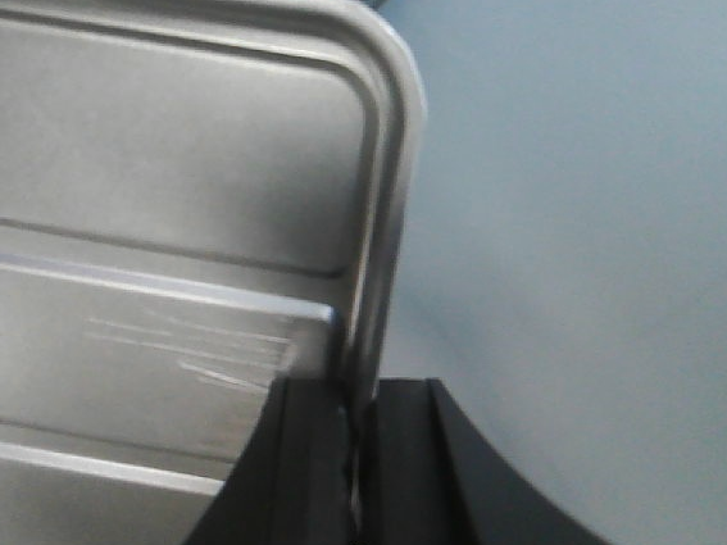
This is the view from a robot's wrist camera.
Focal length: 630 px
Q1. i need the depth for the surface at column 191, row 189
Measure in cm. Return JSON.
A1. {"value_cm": 11.2}

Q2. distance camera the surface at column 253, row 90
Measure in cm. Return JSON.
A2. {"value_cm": 10.6}

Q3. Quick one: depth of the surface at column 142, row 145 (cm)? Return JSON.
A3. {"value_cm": 11.0}

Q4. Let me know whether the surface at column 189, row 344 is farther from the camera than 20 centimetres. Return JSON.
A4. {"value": false}

